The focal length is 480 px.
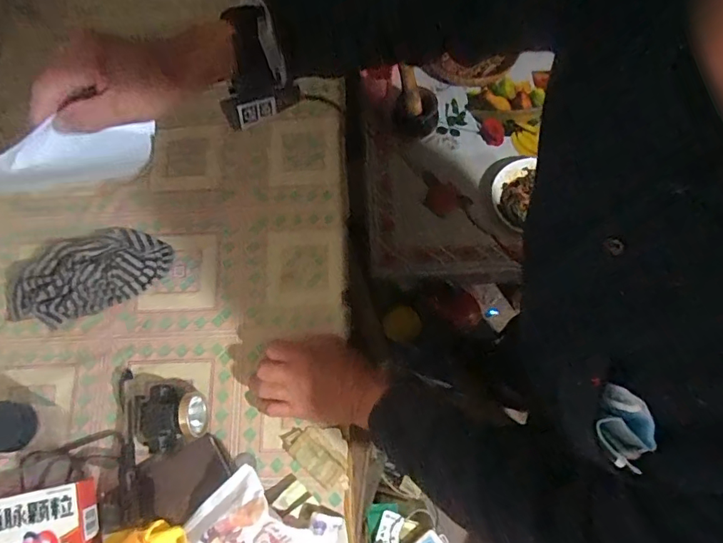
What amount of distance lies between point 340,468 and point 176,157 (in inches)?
17.61

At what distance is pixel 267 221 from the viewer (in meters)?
0.62

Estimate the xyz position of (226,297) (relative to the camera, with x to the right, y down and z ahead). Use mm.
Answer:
(-165, 32, 592)

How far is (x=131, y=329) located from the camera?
586 mm

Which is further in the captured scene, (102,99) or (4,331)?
(4,331)

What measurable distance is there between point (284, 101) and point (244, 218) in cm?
20.2

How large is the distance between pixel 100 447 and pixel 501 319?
118.3 cm

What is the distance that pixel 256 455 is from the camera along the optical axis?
534 millimetres

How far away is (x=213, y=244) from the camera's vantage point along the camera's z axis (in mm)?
615

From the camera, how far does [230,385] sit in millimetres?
561

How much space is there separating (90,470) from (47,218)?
12.64 inches

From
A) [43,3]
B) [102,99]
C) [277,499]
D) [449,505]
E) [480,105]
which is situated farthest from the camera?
[480,105]

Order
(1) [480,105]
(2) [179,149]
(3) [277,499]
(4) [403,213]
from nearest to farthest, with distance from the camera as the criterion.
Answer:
(3) [277,499]
(2) [179,149]
(4) [403,213]
(1) [480,105]

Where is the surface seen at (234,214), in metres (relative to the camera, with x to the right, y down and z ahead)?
(-0.163, -0.074, 0.625)

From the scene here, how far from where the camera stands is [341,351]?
54.6 cm

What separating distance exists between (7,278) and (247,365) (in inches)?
12.72

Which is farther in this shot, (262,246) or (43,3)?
(43,3)

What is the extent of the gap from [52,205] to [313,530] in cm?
51.2

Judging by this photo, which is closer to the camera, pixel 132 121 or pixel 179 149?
pixel 132 121

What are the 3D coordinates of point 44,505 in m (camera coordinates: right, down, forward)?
(-0.319, 0.235, 0.488)

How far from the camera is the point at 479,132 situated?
1151 millimetres

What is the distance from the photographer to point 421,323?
4.095 feet

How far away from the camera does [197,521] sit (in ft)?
1.60
